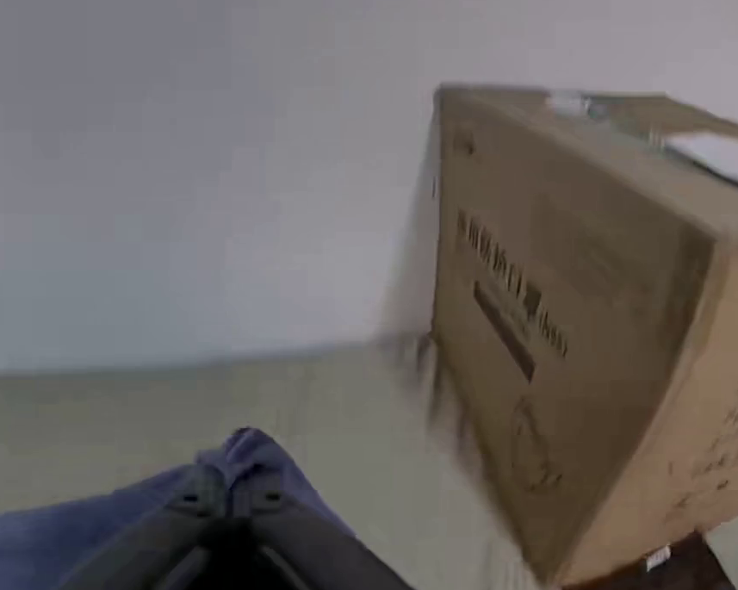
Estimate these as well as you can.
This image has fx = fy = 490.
What's the distance from my viewpoint to the point at (104,114)? 68 cm
What's the distance from my viewpoint to the point at (542,538)? 58 cm
What's the distance from my viewpoint to the point at (641,213)? 38 cm
